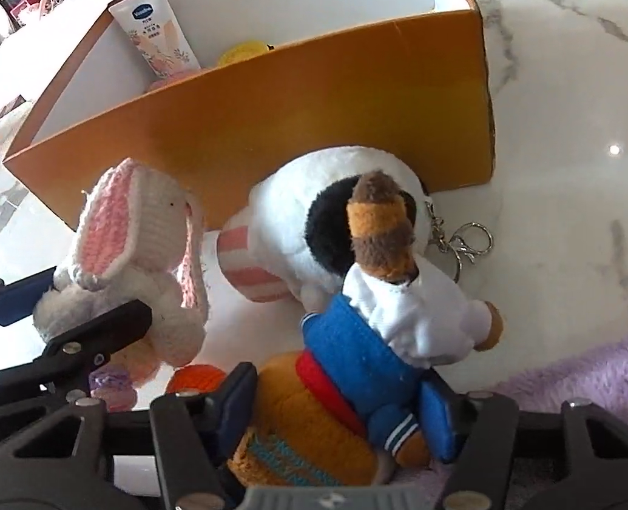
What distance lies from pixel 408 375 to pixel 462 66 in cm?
14.1

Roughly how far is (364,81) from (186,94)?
0.085 meters

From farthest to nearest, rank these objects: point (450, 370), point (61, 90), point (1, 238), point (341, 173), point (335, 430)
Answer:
1. point (1, 238)
2. point (61, 90)
3. point (450, 370)
4. point (341, 173)
5. point (335, 430)

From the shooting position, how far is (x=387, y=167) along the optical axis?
0.184m

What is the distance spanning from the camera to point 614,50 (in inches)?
10.96

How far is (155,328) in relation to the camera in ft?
0.630

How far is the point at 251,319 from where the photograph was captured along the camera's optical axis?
0.258m

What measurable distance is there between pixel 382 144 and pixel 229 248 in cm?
9.4

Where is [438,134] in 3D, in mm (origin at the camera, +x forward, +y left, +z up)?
(221, -63, 62)

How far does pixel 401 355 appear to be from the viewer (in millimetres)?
118

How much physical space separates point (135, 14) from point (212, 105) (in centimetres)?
23.4

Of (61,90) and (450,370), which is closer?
(450,370)

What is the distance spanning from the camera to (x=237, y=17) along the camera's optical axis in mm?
377

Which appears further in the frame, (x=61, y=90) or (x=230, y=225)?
(x=61, y=90)

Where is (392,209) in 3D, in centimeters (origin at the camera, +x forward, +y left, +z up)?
(11.4, -2.0, 1.2)

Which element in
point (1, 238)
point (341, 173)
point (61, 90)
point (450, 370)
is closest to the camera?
point (341, 173)

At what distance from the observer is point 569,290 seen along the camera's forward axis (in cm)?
20.5

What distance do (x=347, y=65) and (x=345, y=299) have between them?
0.113 m

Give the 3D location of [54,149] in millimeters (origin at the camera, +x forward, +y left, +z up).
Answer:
(235, 155, 63)

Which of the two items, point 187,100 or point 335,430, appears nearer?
point 335,430

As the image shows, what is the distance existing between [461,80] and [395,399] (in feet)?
0.484

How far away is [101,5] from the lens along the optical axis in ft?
4.974

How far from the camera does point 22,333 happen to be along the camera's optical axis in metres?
0.329
